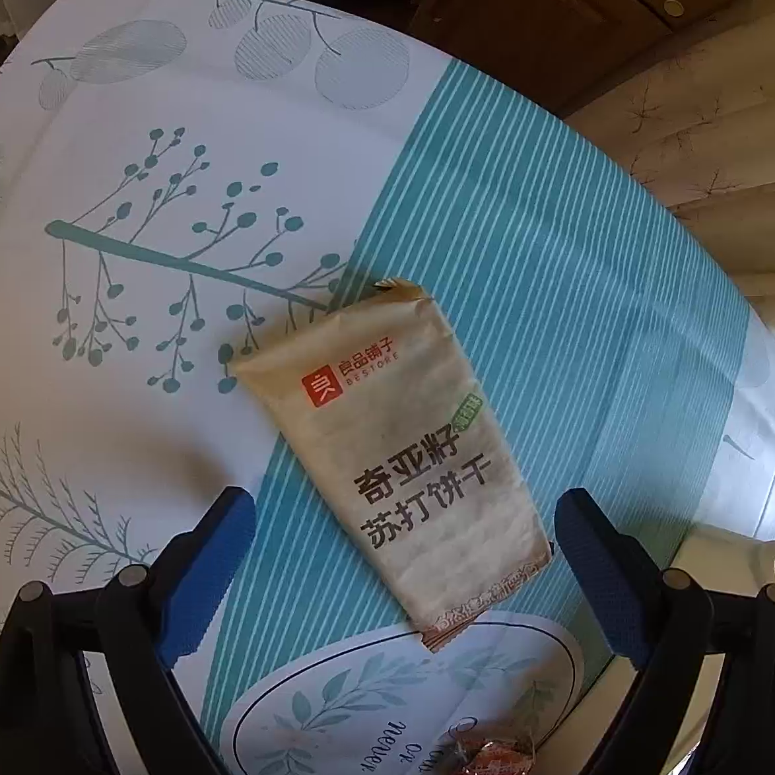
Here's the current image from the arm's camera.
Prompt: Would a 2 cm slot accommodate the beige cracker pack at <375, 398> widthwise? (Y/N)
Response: N.

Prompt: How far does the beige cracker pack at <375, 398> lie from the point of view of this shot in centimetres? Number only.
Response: 11.6

